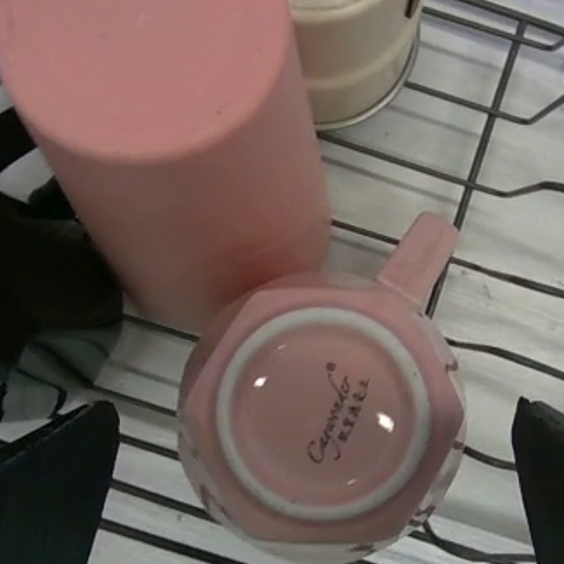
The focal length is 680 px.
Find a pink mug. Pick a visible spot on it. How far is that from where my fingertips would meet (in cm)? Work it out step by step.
Where the fingertips would meet: pixel (308, 450), depth ≈ 14.8 cm
Pink mug: pixel (320, 412), depth ≈ 15.0 cm
Forward = object depth - fingertip depth = 15.0 - 14.8 = 0.2 cm
Right of the fingertips ≈ 0.2 cm
Down from the fingertips ≈ -0.8 cm
Straight-line distance = √(forward² + right² + down²) = √(0.2² + 0.2² + (-0.8)²) = 0.8 cm
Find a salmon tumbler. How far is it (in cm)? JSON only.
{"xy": [170, 125], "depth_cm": 13.4}
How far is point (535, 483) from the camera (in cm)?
12.9
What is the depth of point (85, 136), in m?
0.134
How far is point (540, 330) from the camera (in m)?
0.290
